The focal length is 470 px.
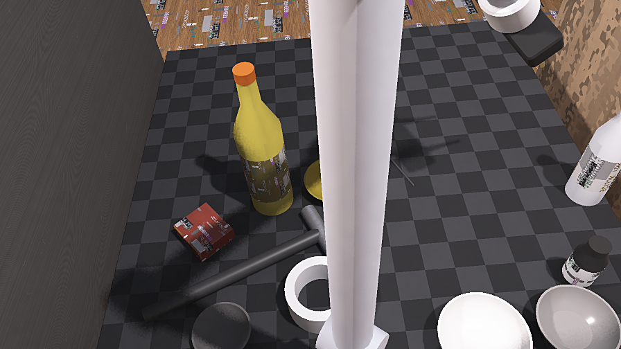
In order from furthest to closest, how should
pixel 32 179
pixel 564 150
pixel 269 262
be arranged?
1. pixel 564 150
2. pixel 269 262
3. pixel 32 179

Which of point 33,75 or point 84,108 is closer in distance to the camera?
point 33,75

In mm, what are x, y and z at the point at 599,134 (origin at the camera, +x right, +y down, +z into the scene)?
(446, -62, 726)

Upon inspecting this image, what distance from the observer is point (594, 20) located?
1.042 metres

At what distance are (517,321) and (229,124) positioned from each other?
66.5 centimetres

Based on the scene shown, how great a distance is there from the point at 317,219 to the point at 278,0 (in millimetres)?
1948

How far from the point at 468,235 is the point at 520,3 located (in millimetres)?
405

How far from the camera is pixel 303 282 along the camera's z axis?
752 mm

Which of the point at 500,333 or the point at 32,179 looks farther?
the point at 500,333

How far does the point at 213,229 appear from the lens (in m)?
0.810

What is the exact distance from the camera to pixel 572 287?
68.8 cm

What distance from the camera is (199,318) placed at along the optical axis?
0.713 meters

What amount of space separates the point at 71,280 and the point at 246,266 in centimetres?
26.2

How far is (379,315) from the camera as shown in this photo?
0.720 m

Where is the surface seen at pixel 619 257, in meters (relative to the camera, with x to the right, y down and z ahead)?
(0.493, 0.132, 0.750)

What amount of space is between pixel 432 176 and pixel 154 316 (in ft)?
1.769

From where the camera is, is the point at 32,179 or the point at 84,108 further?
the point at 84,108

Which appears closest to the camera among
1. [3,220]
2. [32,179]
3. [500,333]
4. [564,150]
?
[3,220]

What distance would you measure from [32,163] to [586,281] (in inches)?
31.70

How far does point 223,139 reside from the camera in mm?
986

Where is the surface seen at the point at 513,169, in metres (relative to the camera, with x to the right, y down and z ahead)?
(0.378, -0.008, 0.877)

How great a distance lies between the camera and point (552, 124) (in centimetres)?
94.2

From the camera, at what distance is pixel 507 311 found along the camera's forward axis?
2.209 feet
